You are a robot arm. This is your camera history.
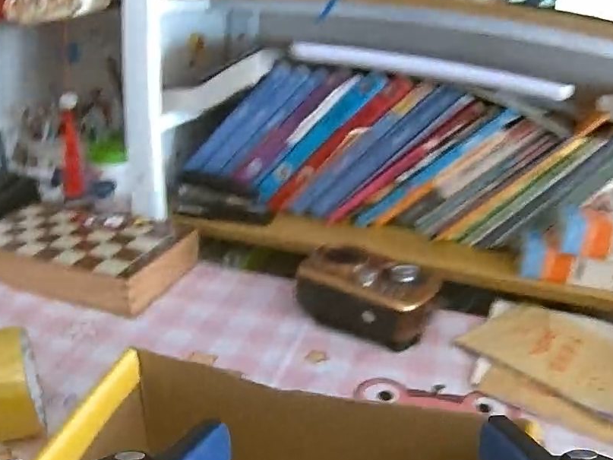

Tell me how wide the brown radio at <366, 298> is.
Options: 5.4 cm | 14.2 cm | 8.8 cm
8.8 cm
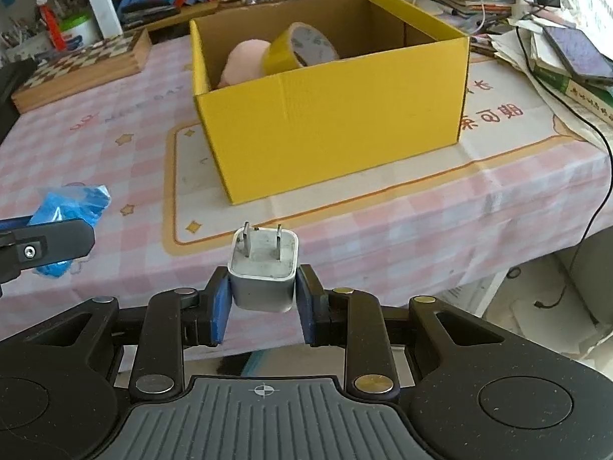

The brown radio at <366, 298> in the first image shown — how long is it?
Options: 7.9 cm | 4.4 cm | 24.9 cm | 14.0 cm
14.0 cm
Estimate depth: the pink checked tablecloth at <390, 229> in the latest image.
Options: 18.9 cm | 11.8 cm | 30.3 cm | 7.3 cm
30.3 cm
